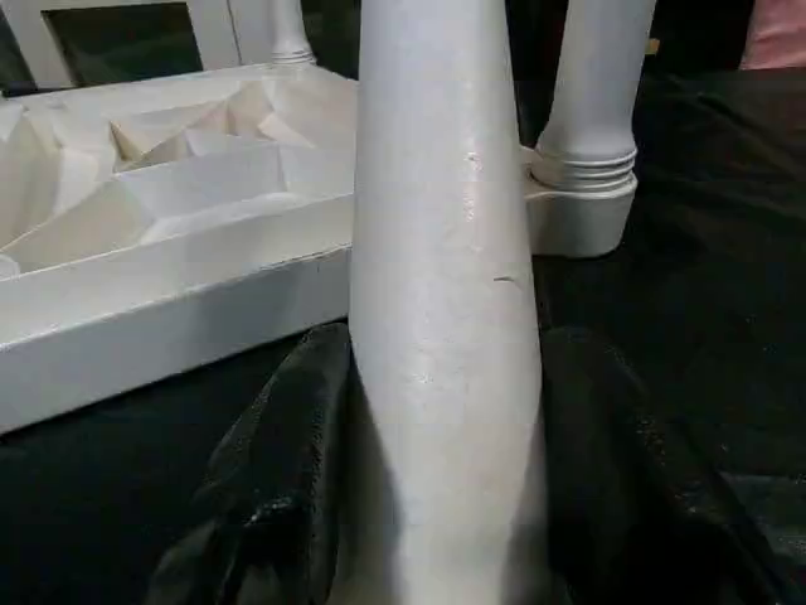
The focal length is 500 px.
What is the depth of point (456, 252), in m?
0.10
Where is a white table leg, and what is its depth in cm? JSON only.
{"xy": [448, 509], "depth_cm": 8.3}
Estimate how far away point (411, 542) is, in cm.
8.3
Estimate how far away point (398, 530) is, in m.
0.08
